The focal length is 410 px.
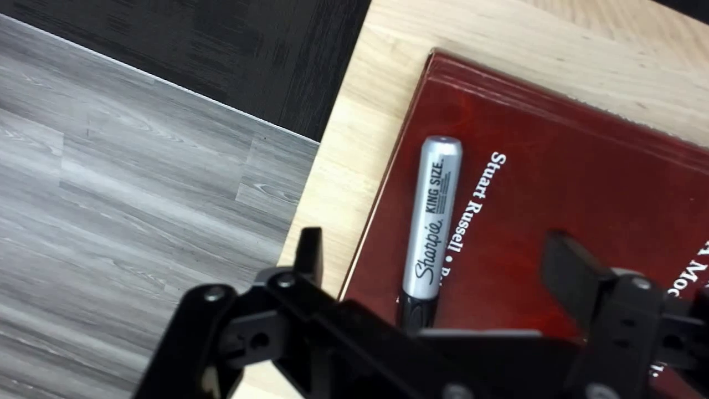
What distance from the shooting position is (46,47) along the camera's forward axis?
113.0 cm

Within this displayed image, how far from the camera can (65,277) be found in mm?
1437

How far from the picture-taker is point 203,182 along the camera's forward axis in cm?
124.5

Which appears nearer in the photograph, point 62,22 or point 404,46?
point 404,46

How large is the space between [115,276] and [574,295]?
158.7cm

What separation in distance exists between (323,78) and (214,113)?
0.33 metres

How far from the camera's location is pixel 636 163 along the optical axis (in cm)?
21.0

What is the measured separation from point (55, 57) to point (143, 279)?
2.403ft

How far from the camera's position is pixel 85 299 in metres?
1.47

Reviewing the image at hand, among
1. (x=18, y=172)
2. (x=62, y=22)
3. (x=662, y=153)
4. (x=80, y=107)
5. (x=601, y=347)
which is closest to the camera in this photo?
(x=601, y=347)

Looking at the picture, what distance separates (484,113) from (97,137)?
1.32 metres

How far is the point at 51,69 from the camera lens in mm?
1152

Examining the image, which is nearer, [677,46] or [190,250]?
[677,46]

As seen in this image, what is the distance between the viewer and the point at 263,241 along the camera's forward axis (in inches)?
51.45

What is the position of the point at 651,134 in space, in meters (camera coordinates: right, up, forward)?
(0.148, 0.033, 0.205)

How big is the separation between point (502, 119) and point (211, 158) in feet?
3.70

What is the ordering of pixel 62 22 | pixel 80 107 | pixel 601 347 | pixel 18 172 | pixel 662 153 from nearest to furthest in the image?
pixel 601 347 < pixel 662 153 < pixel 62 22 < pixel 80 107 < pixel 18 172

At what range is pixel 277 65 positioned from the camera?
109.4cm

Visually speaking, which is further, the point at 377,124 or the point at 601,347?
the point at 377,124

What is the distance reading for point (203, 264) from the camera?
1.36 meters

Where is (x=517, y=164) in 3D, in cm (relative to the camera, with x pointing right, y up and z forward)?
(8.6, 1.9, 21.7)

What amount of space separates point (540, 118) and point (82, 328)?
180.4 centimetres

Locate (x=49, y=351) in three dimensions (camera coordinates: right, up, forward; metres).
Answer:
(-1.195, -0.587, 1.585)
